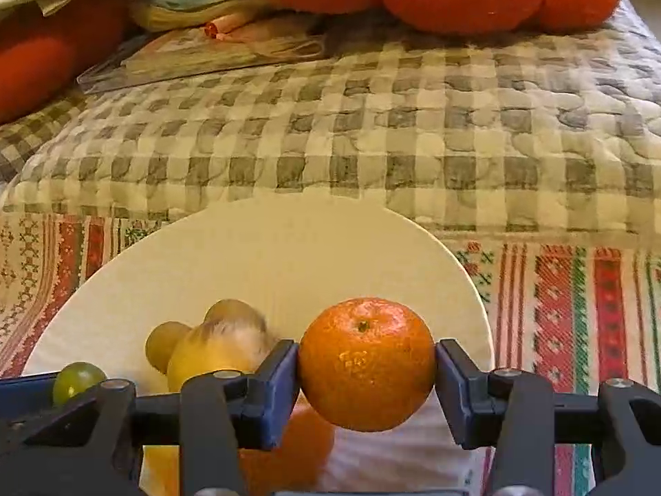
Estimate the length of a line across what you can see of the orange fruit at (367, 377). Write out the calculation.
Actual size: about 3.5 cm
Edge pixels: (361, 298), (372, 431)
Apparent size = sqrt((372 - 361)^2 + (431 - 298)^2) = 133 px
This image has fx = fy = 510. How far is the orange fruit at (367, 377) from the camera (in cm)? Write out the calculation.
Distance from the camera = focal length * actual size / apparent size = 510 * 3.5 / 133 = 13.4 cm
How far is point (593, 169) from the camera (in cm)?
24.2
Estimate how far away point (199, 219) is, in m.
0.274
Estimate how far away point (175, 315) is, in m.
0.249
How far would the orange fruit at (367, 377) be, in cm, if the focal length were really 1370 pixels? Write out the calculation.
Distance from the camera = focal length * actual size / apparent size = 1370 * 3.5 / 133 = 36.1 cm
